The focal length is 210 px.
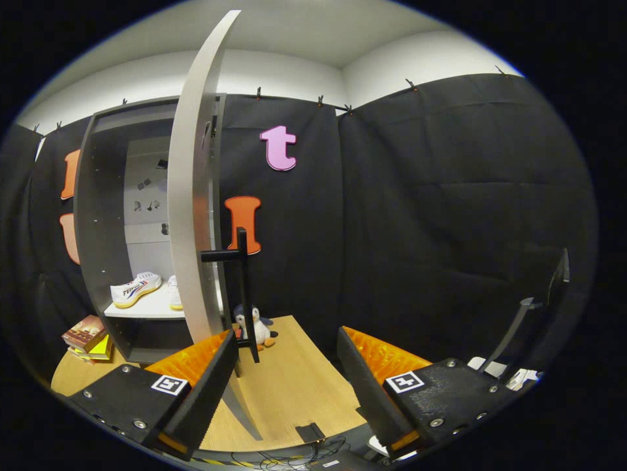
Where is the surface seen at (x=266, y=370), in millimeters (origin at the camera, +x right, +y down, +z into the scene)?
(-154, 552, 606)

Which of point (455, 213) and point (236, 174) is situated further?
point (236, 174)

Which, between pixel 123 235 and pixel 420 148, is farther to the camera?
pixel 420 148

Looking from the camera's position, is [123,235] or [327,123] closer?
[123,235]

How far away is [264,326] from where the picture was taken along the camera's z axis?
2.656 ft

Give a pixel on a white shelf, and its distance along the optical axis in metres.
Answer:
(143, 308), 0.391 metres

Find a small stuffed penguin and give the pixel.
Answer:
(257, 326)

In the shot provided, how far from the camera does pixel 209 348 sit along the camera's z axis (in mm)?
103

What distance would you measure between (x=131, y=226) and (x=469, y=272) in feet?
4.126

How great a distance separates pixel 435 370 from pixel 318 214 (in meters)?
1.082

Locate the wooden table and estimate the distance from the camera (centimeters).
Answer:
[285,393], 49.6 centimeters

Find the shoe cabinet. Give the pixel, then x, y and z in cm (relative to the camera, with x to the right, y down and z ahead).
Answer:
[127, 229], at (-64.2, -3.2, 53.6)

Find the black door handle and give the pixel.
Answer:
[243, 288]

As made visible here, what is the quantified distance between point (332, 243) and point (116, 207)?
104.0 cm

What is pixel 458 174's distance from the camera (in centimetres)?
66.3

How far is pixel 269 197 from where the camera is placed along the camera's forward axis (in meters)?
1.030

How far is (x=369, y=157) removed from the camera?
1.033 meters

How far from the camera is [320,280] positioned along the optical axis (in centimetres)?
119.1

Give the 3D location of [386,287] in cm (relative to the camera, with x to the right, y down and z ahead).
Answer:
(36.9, 29.1, 99.9)

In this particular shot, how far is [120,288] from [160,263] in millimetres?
247

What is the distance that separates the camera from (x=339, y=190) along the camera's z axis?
1.161 metres

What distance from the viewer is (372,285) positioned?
1.076 m
